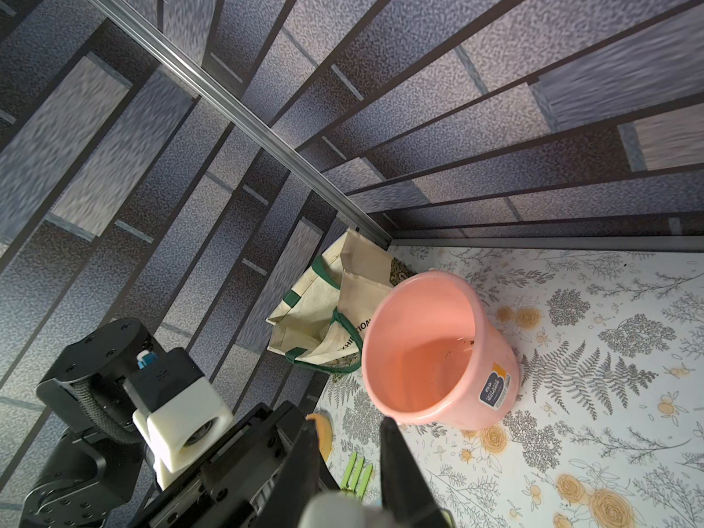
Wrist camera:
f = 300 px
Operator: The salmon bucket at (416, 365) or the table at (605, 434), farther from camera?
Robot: The salmon bucket, by depth.
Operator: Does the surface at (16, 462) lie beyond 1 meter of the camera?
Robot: no
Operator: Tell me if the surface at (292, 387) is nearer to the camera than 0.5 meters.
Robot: no
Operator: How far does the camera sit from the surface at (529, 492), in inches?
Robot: Somewhere near 16.0 inches.
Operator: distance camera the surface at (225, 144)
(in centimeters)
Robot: That's 69.3 centimeters.
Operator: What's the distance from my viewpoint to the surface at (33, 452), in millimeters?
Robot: 540 millimeters from the camera.
